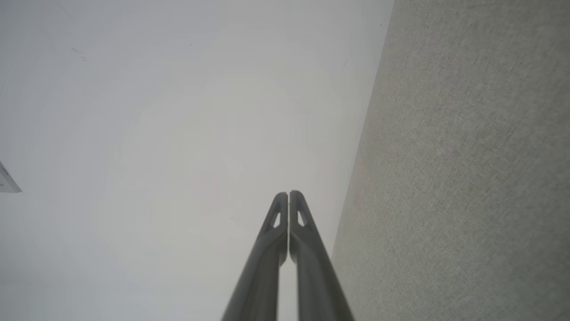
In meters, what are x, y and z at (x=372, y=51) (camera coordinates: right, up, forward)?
(0.203, 0.254, 0.504)

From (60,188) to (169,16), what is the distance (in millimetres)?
595

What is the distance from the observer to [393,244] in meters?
0.253

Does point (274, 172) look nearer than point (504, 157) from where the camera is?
No

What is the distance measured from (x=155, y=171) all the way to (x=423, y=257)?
658 mm

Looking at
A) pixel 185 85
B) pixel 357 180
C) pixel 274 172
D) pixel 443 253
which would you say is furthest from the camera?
pixel 274 172

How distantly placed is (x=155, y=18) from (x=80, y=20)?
0.159 meters

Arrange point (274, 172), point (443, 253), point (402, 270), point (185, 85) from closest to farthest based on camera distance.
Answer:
1. point (443, 253)
2. point (402, 270)
3. point (185, 85)
4. point (274, 172)

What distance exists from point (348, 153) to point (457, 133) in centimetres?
46.7

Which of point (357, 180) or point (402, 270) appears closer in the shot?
point (402, 270)

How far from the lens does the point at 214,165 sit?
0.625 meters

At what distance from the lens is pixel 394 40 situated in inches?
11.71

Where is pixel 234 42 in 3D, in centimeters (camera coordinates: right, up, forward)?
(-11.4, 26.6, 48.6)

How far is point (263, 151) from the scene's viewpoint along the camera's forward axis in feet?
2.019

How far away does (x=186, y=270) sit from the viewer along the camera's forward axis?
0.836 metres

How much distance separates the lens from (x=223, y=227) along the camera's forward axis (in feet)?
2.422

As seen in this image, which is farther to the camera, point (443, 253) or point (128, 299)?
point (128, 299)

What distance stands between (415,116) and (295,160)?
16.77 inches

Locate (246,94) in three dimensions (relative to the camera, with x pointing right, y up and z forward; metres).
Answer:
(-0.098, 0.163, 0.540)

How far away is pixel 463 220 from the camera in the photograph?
160 mm

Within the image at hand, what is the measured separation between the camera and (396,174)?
0.843 ft

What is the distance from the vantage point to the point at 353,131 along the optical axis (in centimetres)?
60.1

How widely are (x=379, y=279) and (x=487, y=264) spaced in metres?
0.170
